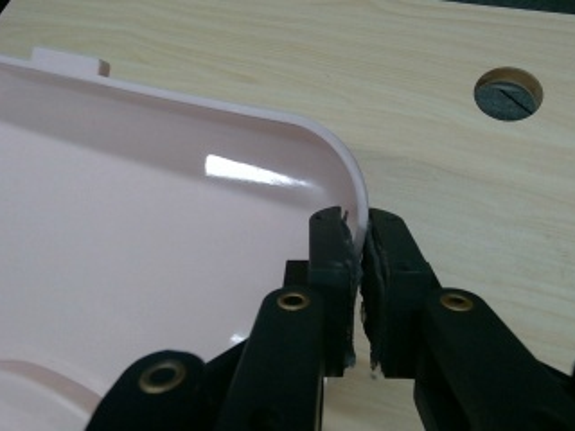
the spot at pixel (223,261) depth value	16 cm
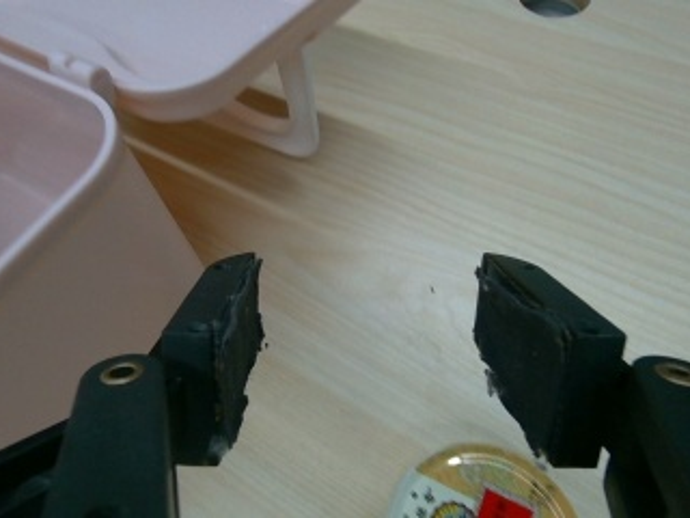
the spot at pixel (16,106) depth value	18 cm
